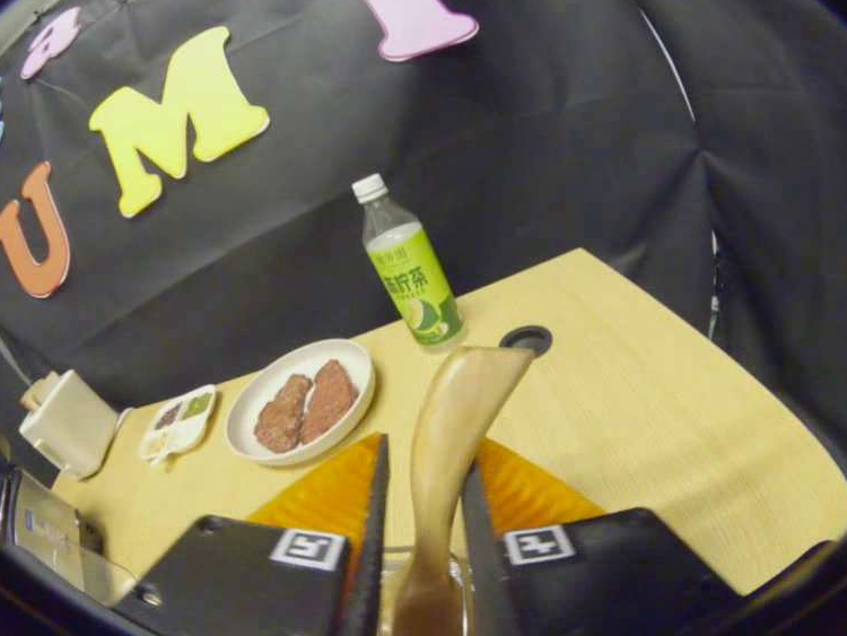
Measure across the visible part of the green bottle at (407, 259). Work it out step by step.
Physical size ≈ 6.5 cm
Edge pixels: (377, 275), (431, 248)
Size in pixels = √((431 - 377)² + (275 - 248)²) = 60 px
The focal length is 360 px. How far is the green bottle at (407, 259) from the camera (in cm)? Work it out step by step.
Distance = focal length · physical size / size in pixels = 360 · 6.5 / 60 = 39.0 cm
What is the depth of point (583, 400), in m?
0.265
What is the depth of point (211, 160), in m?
0.510
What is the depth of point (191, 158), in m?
0.505
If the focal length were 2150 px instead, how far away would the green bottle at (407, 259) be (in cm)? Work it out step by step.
Distance = focal length · physical size / size in pixels = 2150 · 6.5 / 60 = 232.9 cm
